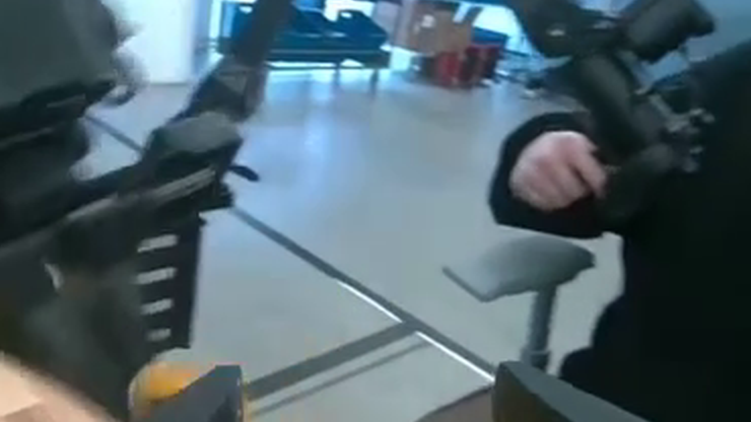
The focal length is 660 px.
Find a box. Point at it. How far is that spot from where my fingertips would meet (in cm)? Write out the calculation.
Where the fingertips would meet: pixel (378, 393), depth ≈ 11.0 cm
Box: pixel (427, 25), depth ≈ 538.6 cm
Ahead = object depth - fingertip depth = 538.6 - 11.0 = 527.6 cm
Right of the fingertips ≈ 89.5 cm
Down from the fingertips ≈ -209.9 cm
Straight-line distance = sqrt(ahead^2 + right^2 + down^2) = sqrt(527.6^2 + 89.5^2 + (-209.9)^2) = 574.8 cm
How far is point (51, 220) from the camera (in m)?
0.22
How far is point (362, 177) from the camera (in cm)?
369.5
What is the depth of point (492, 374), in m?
2.12
